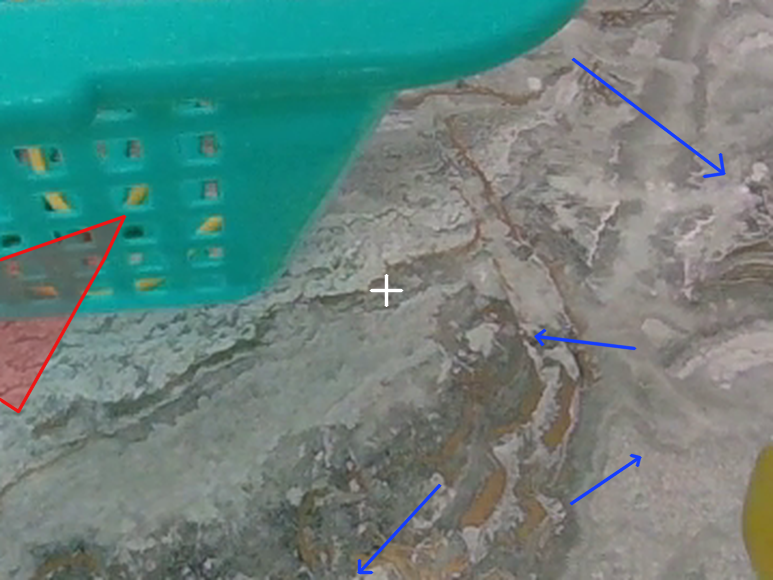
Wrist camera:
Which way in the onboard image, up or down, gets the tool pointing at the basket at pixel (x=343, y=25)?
Up.
